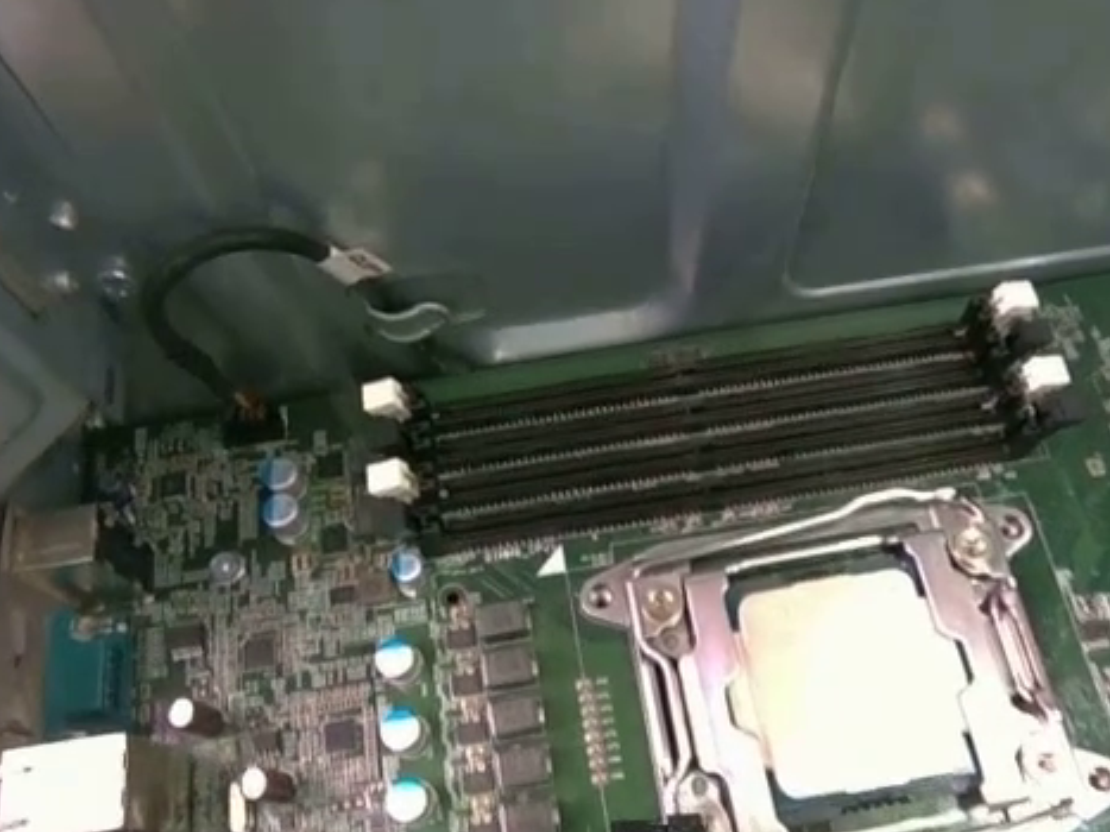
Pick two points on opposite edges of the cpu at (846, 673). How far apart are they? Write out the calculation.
Physical size: about 4.4 cm
Endpoints: (827, 576), (870, 791)
Size in pixels = sqrt((870 - 827)^2 + (791 - 576)^2) = 219 px
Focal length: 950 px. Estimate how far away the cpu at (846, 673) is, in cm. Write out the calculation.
Distance from the camera = focal length * physical size / size in pixels = 950 * 4.4 / 219 = 19.1 cm
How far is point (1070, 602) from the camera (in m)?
0.206
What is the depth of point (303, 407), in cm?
22.9
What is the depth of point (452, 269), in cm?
20.3
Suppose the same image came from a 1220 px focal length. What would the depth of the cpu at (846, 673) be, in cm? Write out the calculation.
Distance from the camera = focal length * physical size / size in pixels = 1220 * 4.4 / 219 = 24.5 cm
